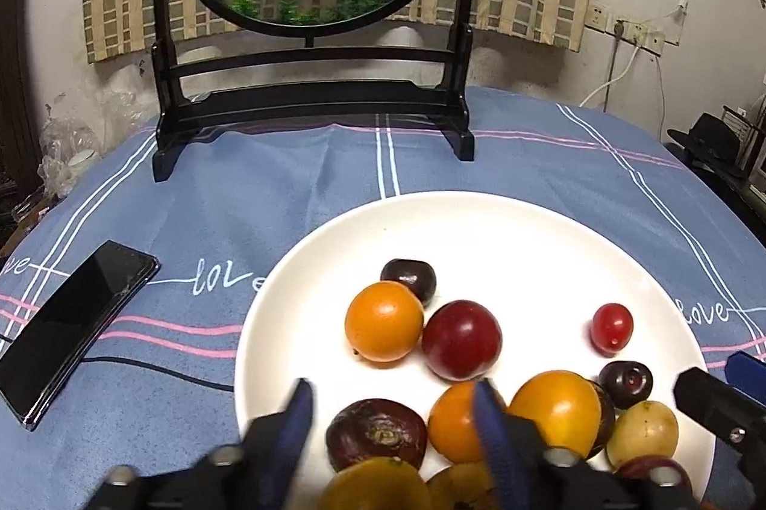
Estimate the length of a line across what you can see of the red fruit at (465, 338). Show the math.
Real size ≈ 3.7 cm
Endpoints: (424, 355), (498, 325)
Size in the image = √((498 - 424)² + (355 - 325)²) = 80 px
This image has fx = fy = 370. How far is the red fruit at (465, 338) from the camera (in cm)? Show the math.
Distance from the camera = focal length · real size / size in the image = 370 · 3.7 / 80 = 17.1 cm
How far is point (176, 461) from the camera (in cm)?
14.1
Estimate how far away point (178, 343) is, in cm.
18.9
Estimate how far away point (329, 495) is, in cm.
9.9
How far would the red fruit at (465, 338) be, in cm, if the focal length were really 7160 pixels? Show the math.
Distance from the camera = focal length · real size / size in the image = 7160 · 3.7 / 80 = 331.1 cm
